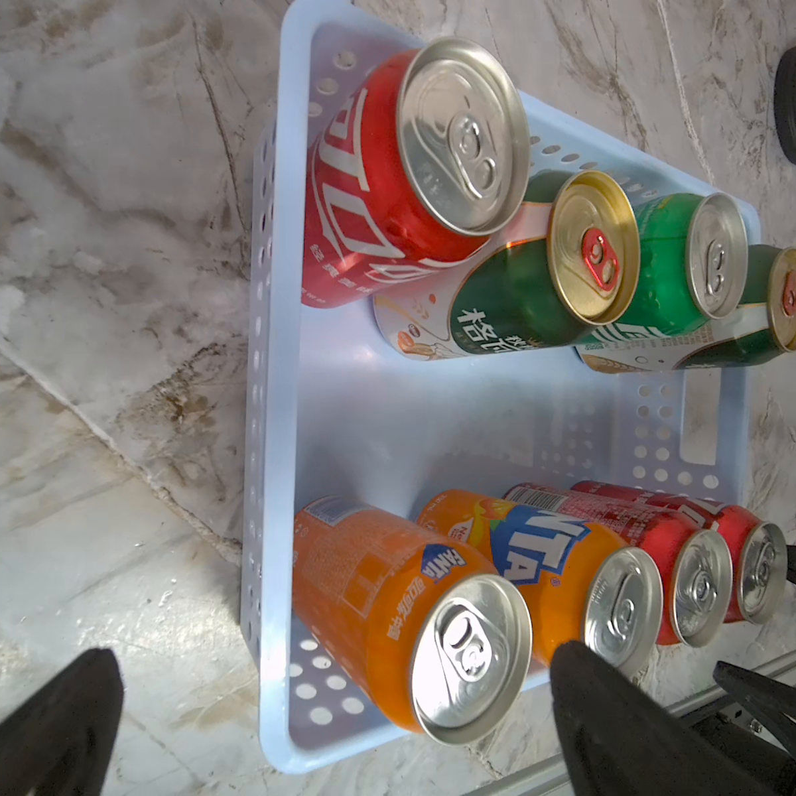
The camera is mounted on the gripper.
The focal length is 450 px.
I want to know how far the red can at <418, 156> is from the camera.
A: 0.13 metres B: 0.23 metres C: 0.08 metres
A

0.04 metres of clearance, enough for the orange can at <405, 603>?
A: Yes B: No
B

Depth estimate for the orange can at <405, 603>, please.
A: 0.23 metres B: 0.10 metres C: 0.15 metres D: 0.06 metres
C

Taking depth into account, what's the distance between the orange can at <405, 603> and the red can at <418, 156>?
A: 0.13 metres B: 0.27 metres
A

